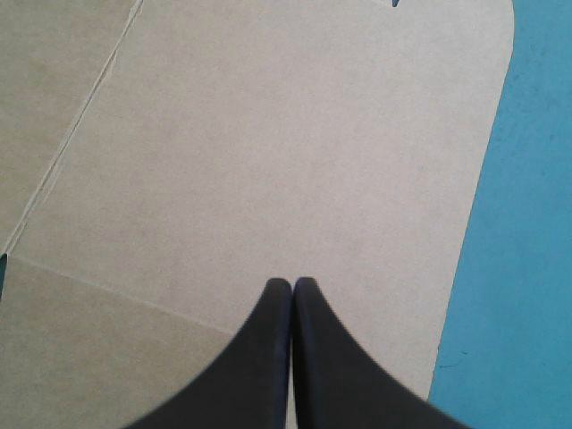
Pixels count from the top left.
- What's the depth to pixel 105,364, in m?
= 0.275
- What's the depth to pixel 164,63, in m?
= 0.329
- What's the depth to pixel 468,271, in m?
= 0.315
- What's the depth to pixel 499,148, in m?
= 0.343
